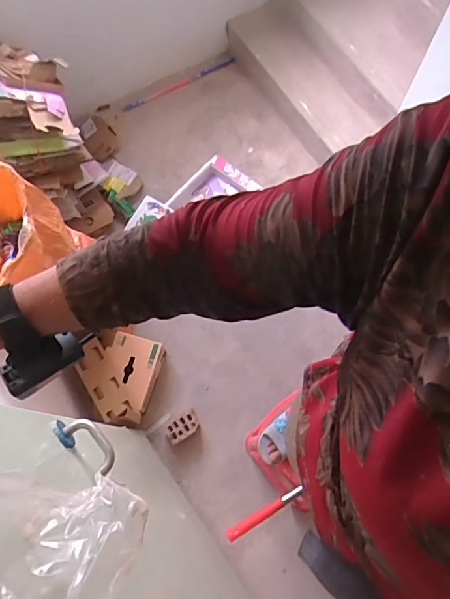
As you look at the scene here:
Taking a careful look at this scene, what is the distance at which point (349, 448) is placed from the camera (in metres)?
0.269

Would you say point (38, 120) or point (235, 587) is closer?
point (235, 587)

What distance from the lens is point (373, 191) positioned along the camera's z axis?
0.218 meters

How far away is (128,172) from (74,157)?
0.492 metres

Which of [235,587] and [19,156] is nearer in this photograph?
[235,587]

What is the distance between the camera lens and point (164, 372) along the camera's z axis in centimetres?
189.0

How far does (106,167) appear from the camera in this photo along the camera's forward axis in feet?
7.615

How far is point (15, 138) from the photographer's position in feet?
5.826

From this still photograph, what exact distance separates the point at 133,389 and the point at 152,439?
0.719 feet

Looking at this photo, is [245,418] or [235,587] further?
[245,418]

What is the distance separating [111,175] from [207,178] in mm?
509

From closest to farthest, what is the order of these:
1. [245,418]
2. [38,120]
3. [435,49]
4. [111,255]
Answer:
1. [111,255]
2. [435,49]
3. [38,120]
4. [245,418]

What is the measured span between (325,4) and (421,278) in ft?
8.797

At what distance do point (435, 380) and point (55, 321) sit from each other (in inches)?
11.43

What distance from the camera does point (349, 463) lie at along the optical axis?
0.884 ft

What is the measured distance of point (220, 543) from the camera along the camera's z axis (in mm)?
1597

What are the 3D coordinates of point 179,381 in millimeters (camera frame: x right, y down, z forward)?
(-199, 359, 1913)

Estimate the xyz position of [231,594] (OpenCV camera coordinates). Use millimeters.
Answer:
(20, 974, 1439)

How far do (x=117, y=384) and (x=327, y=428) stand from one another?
1.467 m

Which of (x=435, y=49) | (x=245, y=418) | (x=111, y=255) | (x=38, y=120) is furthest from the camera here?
(x=245, y=418)

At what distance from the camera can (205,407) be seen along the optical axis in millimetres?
1903

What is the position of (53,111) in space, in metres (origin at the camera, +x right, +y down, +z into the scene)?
(-0.691, -0.759, 1.753)

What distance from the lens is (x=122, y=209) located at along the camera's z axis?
2187mm
